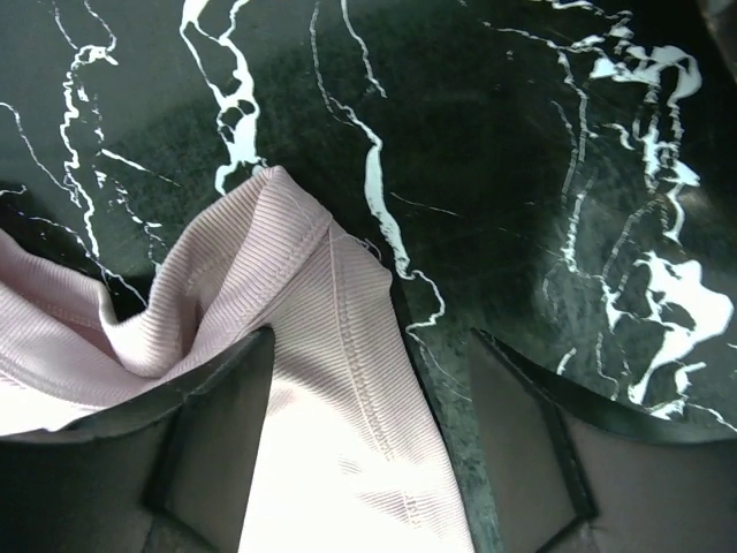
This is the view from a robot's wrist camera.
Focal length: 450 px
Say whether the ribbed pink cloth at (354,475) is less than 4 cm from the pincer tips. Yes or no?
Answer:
No
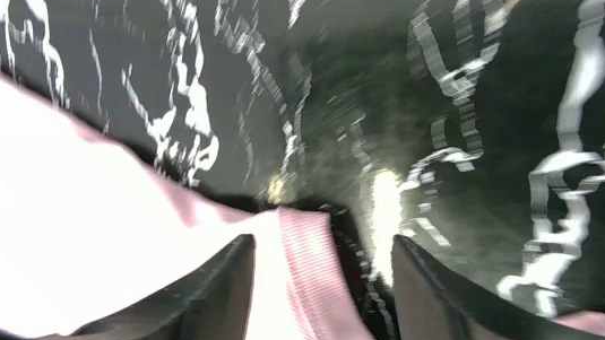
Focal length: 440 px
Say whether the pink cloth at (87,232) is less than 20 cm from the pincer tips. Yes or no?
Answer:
No
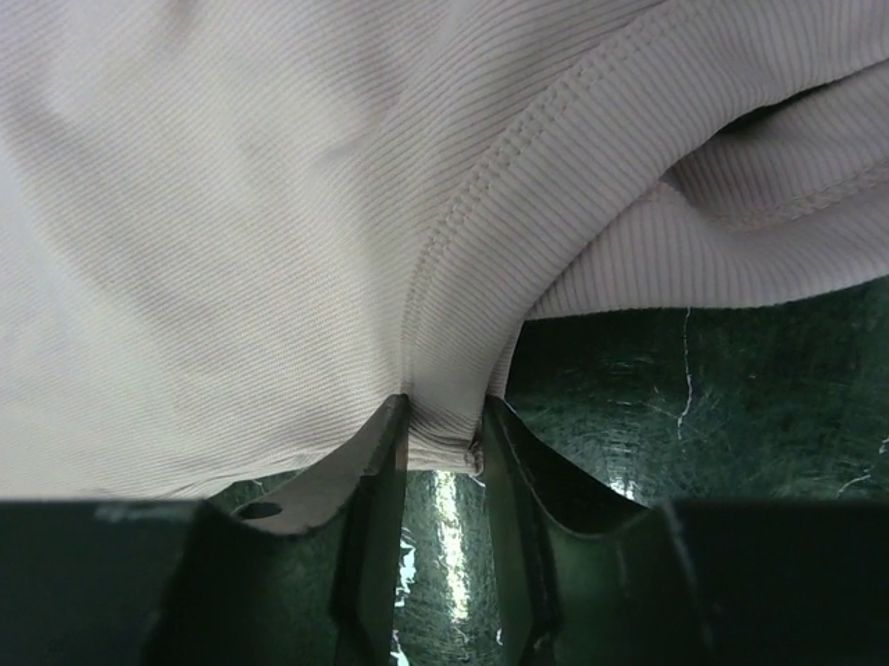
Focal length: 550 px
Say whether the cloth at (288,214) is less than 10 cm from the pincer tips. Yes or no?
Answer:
Yes
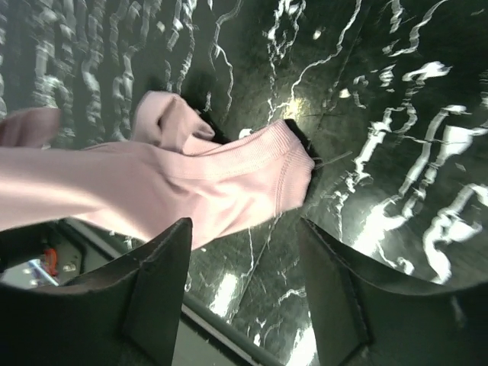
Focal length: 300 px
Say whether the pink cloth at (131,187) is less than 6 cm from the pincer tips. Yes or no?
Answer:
No
